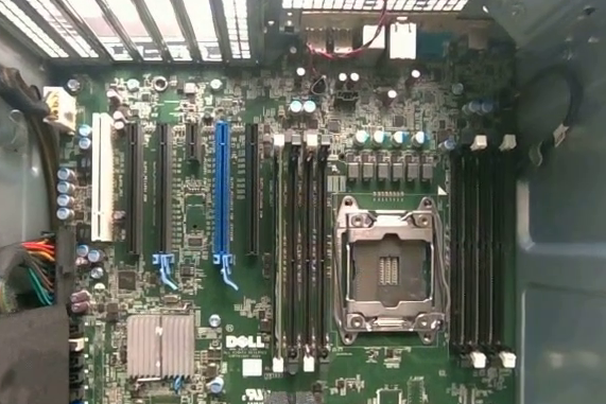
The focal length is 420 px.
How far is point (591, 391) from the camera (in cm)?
22.9
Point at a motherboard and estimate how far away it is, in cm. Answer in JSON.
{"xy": [274, 228], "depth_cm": 29.3}
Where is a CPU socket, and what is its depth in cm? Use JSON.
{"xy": [387, 262], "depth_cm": 29.2}
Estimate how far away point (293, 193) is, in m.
0.292
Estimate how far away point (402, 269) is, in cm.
29.1
